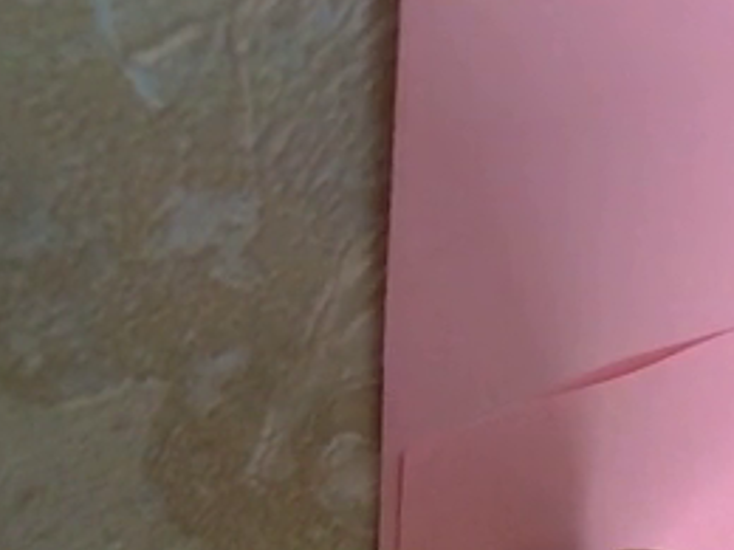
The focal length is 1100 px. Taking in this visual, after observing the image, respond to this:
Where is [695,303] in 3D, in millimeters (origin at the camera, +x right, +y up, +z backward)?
(27, -2, -89)

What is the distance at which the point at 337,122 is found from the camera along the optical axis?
0.067 meters

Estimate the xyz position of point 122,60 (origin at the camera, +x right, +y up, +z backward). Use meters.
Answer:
(-0.013, 0.011, -0.060)

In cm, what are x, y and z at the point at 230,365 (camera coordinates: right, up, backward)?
(-0.8, -0.5, -7.1)

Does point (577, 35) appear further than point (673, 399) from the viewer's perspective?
No

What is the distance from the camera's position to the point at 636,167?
80mm

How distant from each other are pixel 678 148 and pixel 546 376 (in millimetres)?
20

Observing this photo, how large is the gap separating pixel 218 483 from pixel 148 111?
0.084 ft

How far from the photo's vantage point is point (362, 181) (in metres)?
0.070

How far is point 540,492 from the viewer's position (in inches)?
3.50

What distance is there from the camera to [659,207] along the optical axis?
83mm

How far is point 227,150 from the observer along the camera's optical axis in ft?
0.213

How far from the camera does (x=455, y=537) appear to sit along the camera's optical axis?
0.283 ft

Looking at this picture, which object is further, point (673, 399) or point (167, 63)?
point (673, 399)

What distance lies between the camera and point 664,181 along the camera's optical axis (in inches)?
3.22

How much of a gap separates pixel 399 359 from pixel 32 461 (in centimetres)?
2.4

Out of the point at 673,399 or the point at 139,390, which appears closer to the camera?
the point at 139,390

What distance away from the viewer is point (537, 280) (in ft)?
0.261

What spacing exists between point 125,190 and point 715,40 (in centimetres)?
4.4
